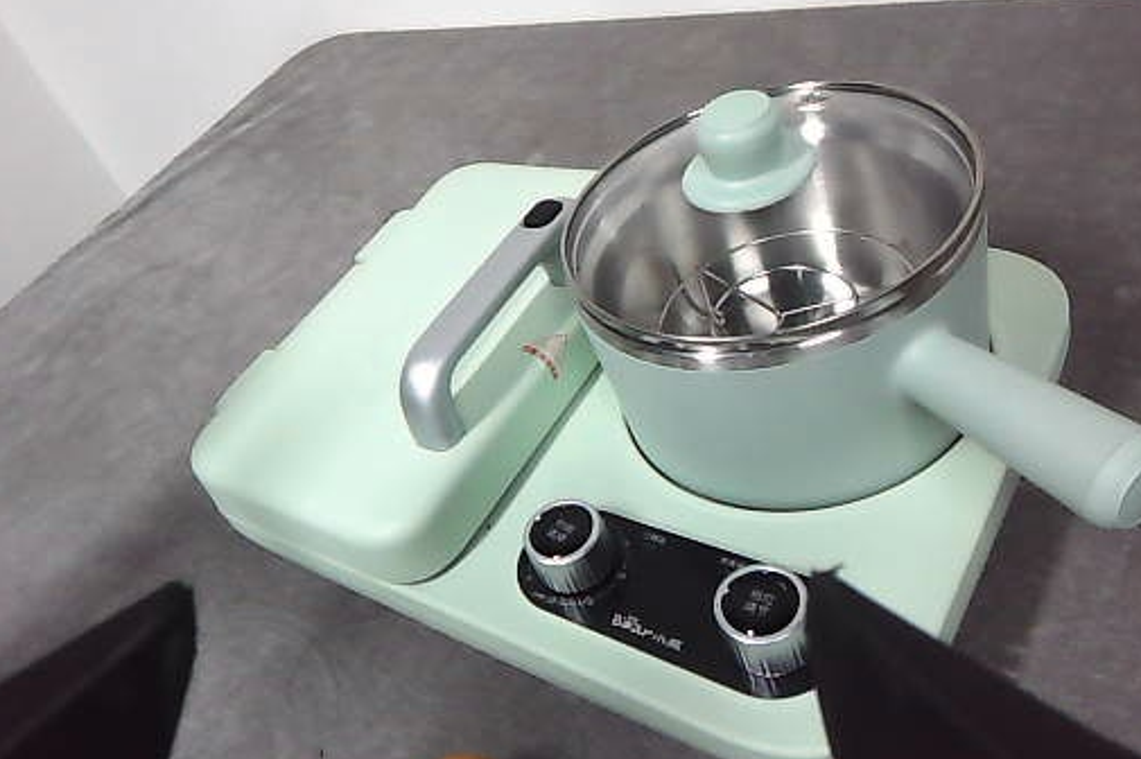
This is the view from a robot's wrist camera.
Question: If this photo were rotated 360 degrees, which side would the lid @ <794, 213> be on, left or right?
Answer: right

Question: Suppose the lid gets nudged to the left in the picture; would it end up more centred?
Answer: yes

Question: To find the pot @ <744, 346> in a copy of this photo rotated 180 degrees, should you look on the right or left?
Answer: left

